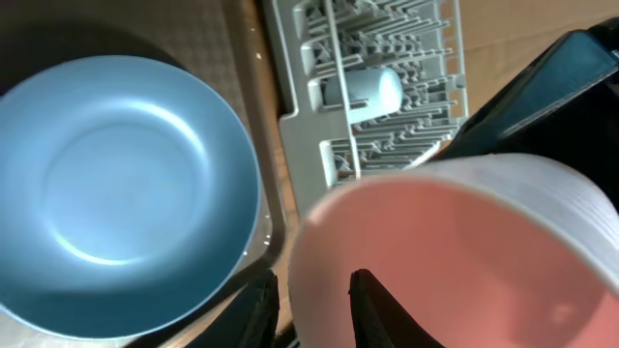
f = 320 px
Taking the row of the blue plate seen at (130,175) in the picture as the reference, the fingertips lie below it.
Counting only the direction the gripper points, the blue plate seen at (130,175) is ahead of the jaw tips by 16 cm.
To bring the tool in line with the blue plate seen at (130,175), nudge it left.
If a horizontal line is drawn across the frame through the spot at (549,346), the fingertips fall above it.
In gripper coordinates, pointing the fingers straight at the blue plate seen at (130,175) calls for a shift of 15 cm to the left and 4 cm down.
